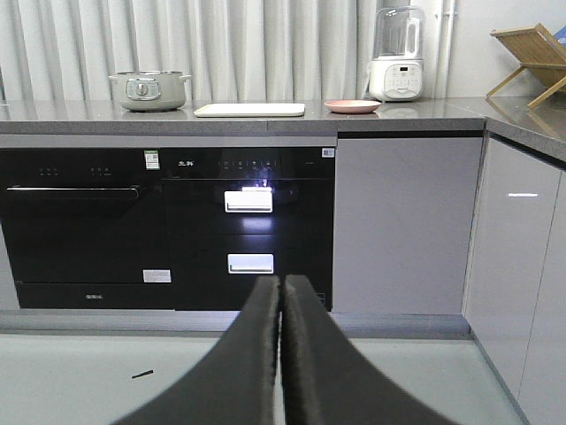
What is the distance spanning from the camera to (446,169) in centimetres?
143.1

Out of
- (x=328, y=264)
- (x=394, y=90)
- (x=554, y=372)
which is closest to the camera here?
(x=554, y=372)

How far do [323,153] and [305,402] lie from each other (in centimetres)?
139.1

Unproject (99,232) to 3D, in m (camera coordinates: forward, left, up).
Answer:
(1.563, 0.643, -0.119)

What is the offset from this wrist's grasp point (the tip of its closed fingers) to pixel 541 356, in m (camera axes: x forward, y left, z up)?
(0.951, -0.633, -0.353)

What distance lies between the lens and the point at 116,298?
5.432 ft

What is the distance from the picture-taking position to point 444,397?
135.7 cm

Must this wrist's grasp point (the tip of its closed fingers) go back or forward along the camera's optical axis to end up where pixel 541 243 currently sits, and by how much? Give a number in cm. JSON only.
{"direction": "forward", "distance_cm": 94.6}

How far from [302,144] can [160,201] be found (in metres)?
0.53

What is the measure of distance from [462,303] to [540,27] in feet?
3.20

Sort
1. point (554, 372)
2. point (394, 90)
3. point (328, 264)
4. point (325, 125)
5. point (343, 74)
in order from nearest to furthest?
point (554, 372)
point (325, 125)
point (328, 264)
point (394, 90)
point (343, 74)

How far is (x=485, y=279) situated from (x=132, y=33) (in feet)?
5.73

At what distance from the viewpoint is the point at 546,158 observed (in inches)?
42.12

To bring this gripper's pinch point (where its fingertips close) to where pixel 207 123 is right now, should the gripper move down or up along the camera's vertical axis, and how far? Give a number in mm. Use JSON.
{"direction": "up", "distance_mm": 273}

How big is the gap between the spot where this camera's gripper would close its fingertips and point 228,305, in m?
1.59

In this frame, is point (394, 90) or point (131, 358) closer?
point (131, 358)

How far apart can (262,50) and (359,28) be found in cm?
43.2

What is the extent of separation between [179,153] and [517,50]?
1374mm

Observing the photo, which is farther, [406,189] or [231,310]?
[231,310]

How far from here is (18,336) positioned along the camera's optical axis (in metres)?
1.70

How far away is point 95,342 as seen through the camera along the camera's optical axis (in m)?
1.67

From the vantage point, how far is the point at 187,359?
155.9 centimetres

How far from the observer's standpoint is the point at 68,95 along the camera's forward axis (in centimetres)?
206.4

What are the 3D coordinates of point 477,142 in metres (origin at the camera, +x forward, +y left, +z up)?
(1.397, -0.622, 0.177)

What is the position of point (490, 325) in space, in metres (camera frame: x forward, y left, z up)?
(1.369, -0.649, -0.393)

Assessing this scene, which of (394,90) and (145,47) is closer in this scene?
(394,90)

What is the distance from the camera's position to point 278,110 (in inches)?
62.10
